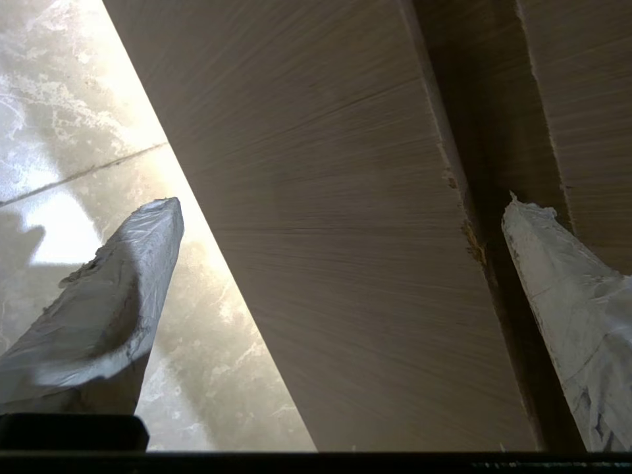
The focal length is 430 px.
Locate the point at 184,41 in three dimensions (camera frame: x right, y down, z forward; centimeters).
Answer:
(-7.5, -11.0, 23.6)

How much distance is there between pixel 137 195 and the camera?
508 mm

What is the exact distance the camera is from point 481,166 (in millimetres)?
140

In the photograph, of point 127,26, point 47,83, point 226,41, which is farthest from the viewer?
point 47,83

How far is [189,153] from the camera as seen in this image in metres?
0.300

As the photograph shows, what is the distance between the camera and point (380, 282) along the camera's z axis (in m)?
0.200

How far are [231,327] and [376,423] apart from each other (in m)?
0.367

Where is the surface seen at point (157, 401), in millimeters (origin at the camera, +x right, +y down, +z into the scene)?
(-201, 208, 528)

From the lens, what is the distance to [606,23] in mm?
91

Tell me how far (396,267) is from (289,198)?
0.238 ft

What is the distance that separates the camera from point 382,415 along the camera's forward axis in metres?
0.236

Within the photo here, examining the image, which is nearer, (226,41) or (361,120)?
(361,120)

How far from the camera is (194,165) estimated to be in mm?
305

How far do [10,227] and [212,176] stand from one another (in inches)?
11.61

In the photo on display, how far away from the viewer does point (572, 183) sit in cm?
11.7

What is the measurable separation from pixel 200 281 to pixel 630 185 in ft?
1.673

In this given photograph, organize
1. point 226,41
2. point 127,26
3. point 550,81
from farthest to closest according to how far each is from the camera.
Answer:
point 127,26 > point 226,41 > point 550,81

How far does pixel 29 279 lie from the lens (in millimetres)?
449

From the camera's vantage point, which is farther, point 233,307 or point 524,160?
point 233,307

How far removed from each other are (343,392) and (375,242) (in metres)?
0.119

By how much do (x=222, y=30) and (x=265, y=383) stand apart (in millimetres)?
519

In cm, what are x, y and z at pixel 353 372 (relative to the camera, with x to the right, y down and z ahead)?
(2.2, 7.9, 24.6)

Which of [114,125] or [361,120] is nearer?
[361,120]
